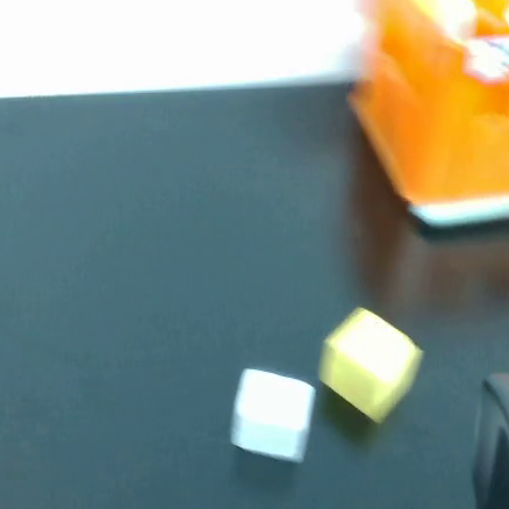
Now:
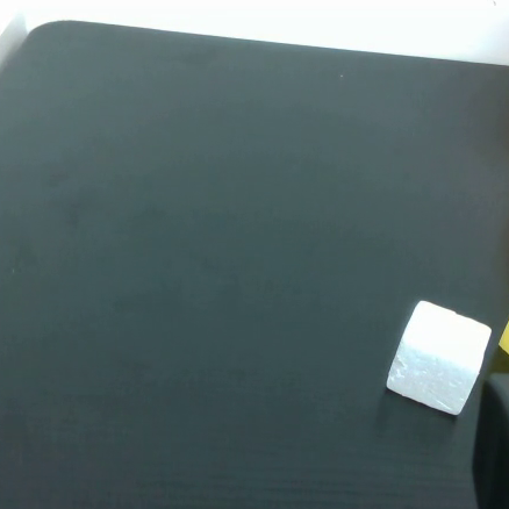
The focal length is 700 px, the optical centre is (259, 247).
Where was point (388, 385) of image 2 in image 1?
[237, 444]
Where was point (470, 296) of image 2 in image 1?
[297, 337]
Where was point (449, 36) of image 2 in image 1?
[258, 65]
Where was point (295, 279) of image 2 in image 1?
[147, 355]
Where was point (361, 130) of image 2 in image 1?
[191, 181]
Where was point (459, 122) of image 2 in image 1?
[277, 155]
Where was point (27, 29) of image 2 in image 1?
out of view
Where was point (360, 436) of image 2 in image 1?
[217, 496]
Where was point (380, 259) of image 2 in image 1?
[220, 317]
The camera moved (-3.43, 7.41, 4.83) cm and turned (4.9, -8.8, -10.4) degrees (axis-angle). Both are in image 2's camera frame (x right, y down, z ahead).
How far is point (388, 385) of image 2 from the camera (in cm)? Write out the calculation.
Same point in image 1: (237, 444)
Lens distortion: small
Without the rotation = (237, 444) rotated by (-4.9, 8.8, 10.4) degrees = (303, 513)
Shift in y = 513 - 385 = 128 px
Pixels from centre = 513 - 247 = 266 px
Depth = (focal length · move down - pixels from centre · move ahead) / shift = (700 · 7.41 - 266 · 4.83) / 128 = (5187 - 1284.78) / 128 = 3902.22 / 128 = 30.5 cm
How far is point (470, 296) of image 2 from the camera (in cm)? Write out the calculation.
Same point in image 1: (297, 337)
Lens distortion: small
Without the rotation = (297, 337) rotated by (-4.9, 8.8, 10.4) degrees = (384, 416)
Shift in y = 416 - 296 = 120 px
Pixels from centre = 416 - 247 = 169 px
Depth = (focal length · move down - pixels from centre · move ahead) / shift = (700 · 7.41 - 169 · 4.83) / 120 = (5187 - 816.27) / 120 = 4370.73 / 120 = 36.4 cm
